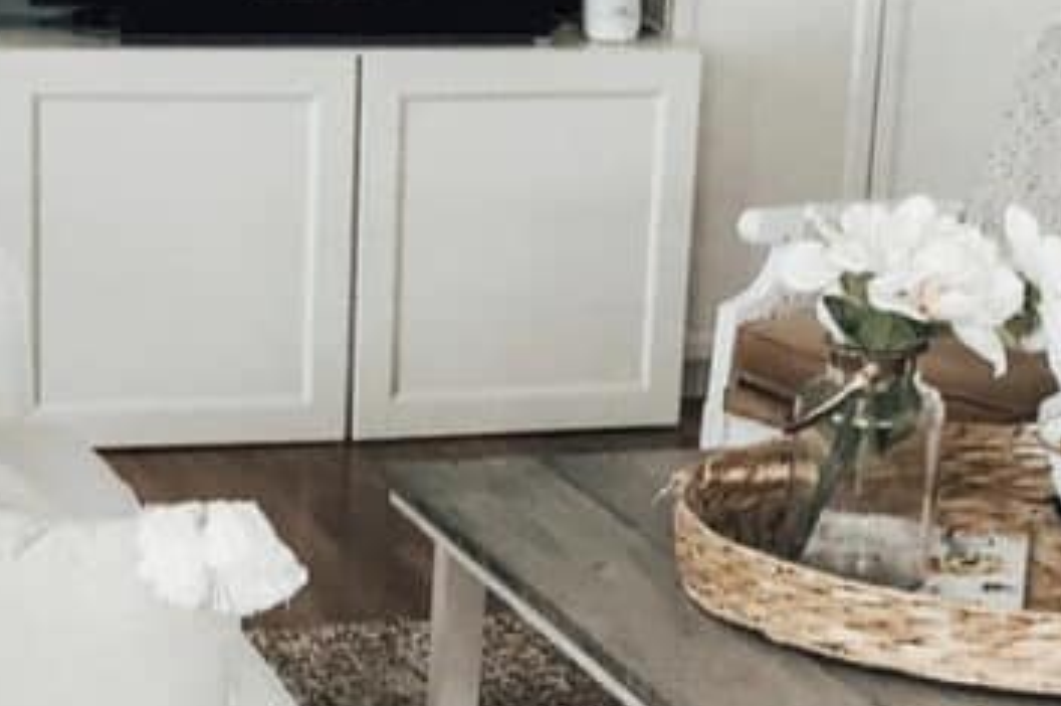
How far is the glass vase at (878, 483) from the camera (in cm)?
267.4
